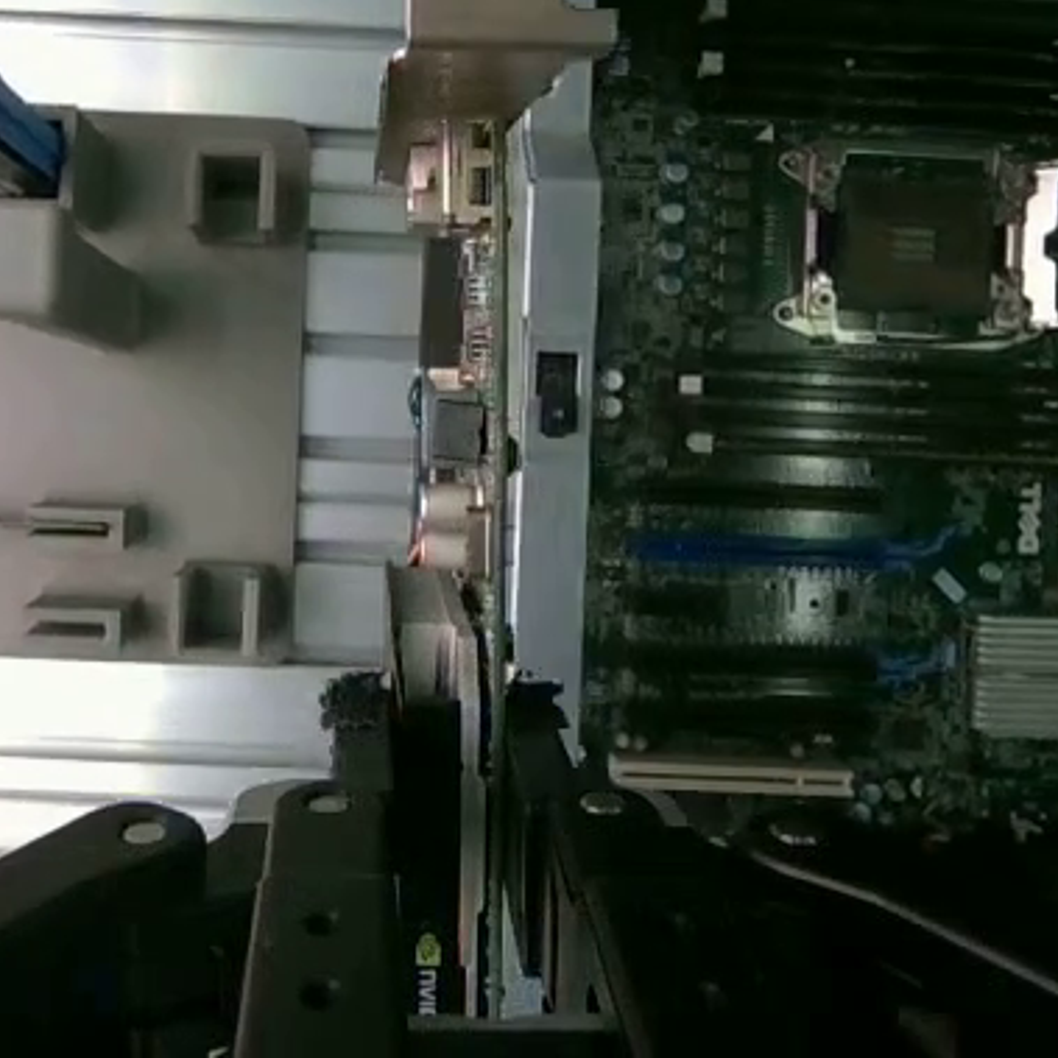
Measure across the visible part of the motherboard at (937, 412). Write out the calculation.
Physical size ~ 30.4 cm
Edge pixels: (929, 824), (945, 7)
Size in pixels = sqrt((945 - 929)**2 + (824 - 7)**2) = 817 px
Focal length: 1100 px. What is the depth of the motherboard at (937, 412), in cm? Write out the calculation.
Depth = focal length * physical size / size in pixels = 1100 * 30.4 / 817 = 40.9 cm
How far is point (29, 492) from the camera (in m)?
0.410
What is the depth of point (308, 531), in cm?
41.9
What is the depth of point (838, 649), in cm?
40.3
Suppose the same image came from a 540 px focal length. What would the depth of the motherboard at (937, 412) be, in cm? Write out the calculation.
Depth = focal length * physical size / size in pixels = 540 * 30.4 / 817 = 20.1 cm
